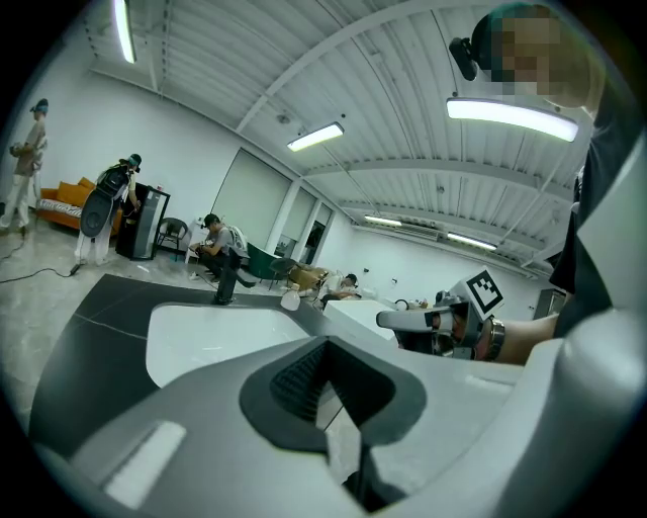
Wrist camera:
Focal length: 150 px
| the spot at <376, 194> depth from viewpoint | 3.46m |
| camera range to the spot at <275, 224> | 3.71m |
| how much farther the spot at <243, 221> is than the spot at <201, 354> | 2.91m |
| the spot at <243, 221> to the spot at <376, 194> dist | 3.22m |
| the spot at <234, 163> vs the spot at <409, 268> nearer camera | the spot at <234, 163> |
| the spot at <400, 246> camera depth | 4.46m |
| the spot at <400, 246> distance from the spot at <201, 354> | 5.01m |
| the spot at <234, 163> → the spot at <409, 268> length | 5.27m |
